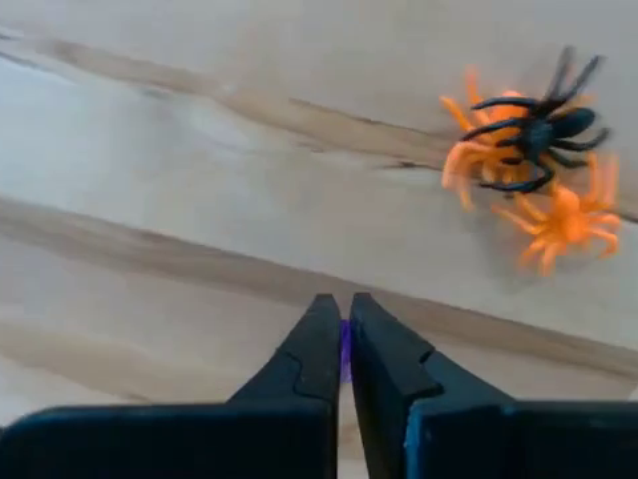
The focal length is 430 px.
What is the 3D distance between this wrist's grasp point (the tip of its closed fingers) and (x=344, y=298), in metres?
0.020

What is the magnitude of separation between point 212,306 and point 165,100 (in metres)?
0.061

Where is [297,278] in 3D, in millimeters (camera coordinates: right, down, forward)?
(-6, 11, 127)

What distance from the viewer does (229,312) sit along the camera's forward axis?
134 millimetres

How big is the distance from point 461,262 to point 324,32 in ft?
0.230

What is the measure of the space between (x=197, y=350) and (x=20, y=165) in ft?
0.246

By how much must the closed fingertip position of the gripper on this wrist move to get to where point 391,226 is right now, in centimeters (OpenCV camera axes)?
(1.2, -2.2, 0.9)

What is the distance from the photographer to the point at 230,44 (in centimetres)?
10.1

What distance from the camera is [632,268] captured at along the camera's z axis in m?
0.120

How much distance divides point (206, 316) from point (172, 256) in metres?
0.022

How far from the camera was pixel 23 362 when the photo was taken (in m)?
0.148

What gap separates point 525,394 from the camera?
0.141 metres

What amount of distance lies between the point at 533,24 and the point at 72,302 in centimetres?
14.8

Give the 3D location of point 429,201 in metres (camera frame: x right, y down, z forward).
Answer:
(0.029, -0.010, 0.115)

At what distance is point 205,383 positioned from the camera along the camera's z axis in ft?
0.483

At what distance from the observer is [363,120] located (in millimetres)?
107

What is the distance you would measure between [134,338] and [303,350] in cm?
8.9

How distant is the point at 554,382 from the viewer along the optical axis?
5.44 inches

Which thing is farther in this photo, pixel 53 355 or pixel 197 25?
pixel 53 355

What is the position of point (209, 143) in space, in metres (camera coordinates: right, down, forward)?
(-0.028, -0.025, 0.111)

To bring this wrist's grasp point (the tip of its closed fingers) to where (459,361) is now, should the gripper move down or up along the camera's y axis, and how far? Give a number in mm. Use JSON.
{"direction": "down", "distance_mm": 20}

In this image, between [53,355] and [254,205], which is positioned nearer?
[254,205]

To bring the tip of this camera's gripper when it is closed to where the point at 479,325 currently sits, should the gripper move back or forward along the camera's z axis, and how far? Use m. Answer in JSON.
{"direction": "forward", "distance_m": 0.021}

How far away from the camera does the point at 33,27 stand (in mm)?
102
